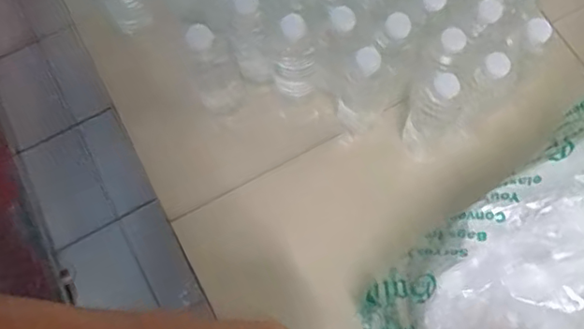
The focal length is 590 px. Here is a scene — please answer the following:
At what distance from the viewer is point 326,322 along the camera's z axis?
0.780 meters

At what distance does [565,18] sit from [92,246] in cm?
126.0

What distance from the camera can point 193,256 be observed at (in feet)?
2.563

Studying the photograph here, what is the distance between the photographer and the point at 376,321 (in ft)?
2.194

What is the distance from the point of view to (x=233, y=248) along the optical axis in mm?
788

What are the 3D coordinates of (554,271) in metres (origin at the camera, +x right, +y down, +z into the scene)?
(0.296, 0.120, 0.652)

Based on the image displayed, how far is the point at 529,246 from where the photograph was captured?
0.663m

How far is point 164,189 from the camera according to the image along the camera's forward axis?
30.87 inches

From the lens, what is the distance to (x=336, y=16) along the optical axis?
66.7 centimetres

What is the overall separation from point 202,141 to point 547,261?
1.475 feet

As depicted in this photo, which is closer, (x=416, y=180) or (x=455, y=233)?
(x=455, y=233)

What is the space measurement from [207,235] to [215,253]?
2.7cm

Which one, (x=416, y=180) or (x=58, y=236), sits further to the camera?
(x=58, y=236)

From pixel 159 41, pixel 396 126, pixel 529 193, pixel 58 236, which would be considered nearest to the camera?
pixel 529 193

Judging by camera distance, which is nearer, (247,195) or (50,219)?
(247,195)

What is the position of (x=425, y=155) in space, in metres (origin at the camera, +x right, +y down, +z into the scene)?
(0.178, -0.012, 0.777)

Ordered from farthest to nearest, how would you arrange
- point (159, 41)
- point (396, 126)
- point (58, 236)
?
point (58, 236), point (159, 41), point (396, 126)

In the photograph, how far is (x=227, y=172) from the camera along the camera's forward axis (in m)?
0.785

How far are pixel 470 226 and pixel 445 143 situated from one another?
14.9cm

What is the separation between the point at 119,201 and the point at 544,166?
4.020 ft

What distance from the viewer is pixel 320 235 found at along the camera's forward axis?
2.599ft

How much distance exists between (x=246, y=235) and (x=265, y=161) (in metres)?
0.100

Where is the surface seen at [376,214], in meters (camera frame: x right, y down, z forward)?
(0.115, 0.067, 0.790)
